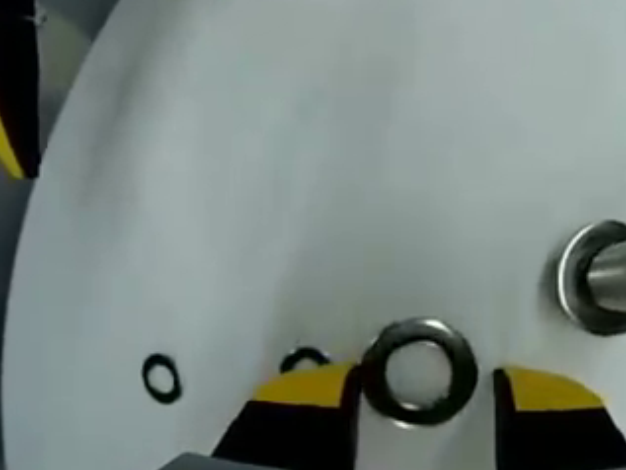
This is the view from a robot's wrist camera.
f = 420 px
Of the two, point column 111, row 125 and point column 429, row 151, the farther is point column 111, row 125.
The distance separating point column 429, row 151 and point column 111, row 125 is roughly 0.14 m.
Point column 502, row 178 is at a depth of 0.12 m.
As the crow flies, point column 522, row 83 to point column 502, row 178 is 0.04 m.
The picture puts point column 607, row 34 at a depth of 0.12 m.
